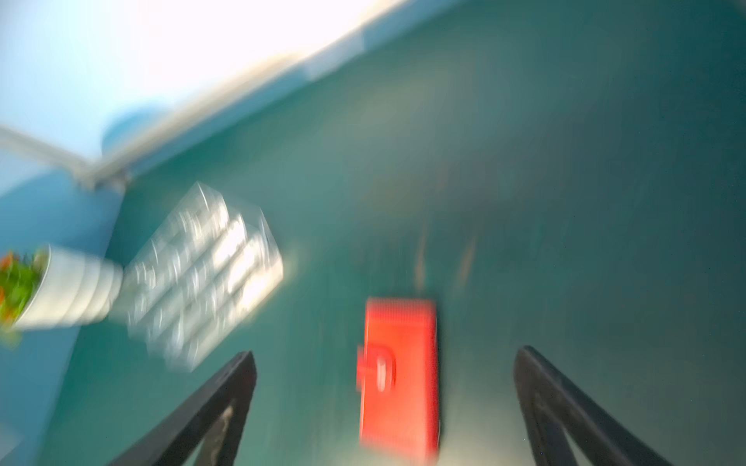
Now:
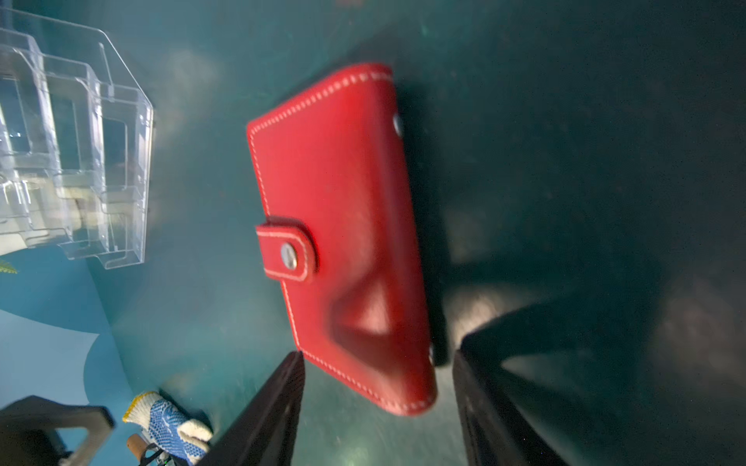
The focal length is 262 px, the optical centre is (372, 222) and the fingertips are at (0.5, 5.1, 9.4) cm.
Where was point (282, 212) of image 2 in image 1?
[380, 342]
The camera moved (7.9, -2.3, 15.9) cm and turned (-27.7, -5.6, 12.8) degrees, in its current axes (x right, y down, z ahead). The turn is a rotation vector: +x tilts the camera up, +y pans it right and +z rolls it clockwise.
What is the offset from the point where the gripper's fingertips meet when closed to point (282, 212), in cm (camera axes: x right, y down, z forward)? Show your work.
Match in image 1: (380, 342)
Lens distortion: small
With the camera's turn undone = (380, 342) rotated by (27.7, 5.6, -12.8) degrees = (415, 202)
Parallax in x = 415 − 282 = 133 px
Pixels from centre = 415 − 372 = 43 px
Depth = (focal length × move right − pixels from centre × move ahead) ÷ parallax = (262 × 7.9 − 43 × 15.9) ÷ 133 = (2069.8 − 683.7) ÷ 133 = 1386.1 ÷ 133 = 10.4 cm
Right of the camera = (x − centre x) × depth ÷ focal length = (282 − 372) × 10.4 ÷ 262 = -3.6 cm
Down from the camera = (y − centre y) × depth ÷ focal length = (212 − 222) × 10.4 ÷ 262 = -0.4 cm
Offset = (right, down, depth) − fingertips = (-3.6, -0.4, 10.4) − (0.5, 5.1, 9.4) = (-4.1, -5.5, 1.0) cm
Is that point where the fingertips would close? no
